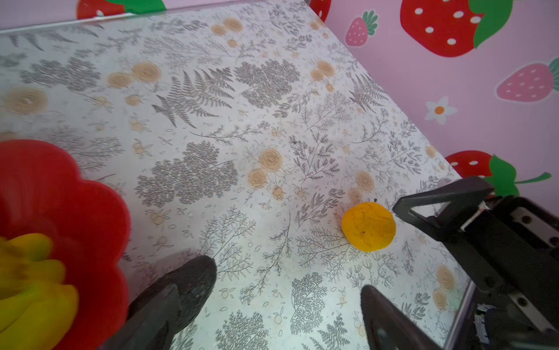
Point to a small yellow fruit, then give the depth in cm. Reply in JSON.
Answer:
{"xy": [369, 226], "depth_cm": 27.0}

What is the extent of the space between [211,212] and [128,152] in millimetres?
137

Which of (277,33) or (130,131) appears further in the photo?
(277,33)

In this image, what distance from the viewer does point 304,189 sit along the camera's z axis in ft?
1.047

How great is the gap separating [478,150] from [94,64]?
30.15 inches

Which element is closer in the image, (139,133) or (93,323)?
(93,323)

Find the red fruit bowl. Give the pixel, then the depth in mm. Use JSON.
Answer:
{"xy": [85, 212], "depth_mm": 206}

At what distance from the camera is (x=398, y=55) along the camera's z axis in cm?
47.3

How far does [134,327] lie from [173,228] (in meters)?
0.197

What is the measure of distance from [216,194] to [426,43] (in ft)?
1.760

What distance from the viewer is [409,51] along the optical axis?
1.491 ft

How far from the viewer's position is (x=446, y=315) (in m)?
0.310

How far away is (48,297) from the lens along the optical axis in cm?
15.8

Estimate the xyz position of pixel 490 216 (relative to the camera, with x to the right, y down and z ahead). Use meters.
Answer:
(0.172, 0.025, 0.153)

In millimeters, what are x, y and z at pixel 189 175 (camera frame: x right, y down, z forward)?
(-116, -9, 277)

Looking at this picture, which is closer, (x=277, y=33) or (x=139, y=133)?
(x=139, y=133)

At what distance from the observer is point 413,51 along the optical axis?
0.449 m

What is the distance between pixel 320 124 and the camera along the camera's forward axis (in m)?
0.381

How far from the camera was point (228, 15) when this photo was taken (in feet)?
1.398
